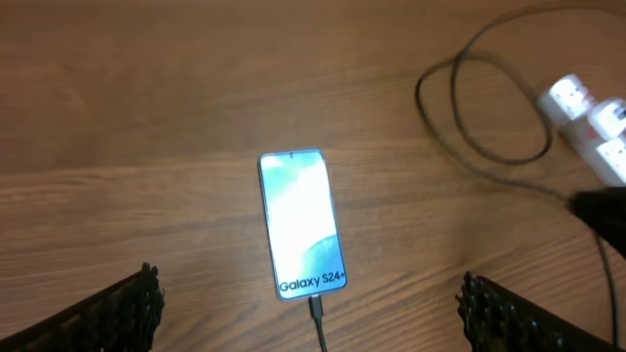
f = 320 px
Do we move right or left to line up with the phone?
left
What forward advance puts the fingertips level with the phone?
21.1 centimetres
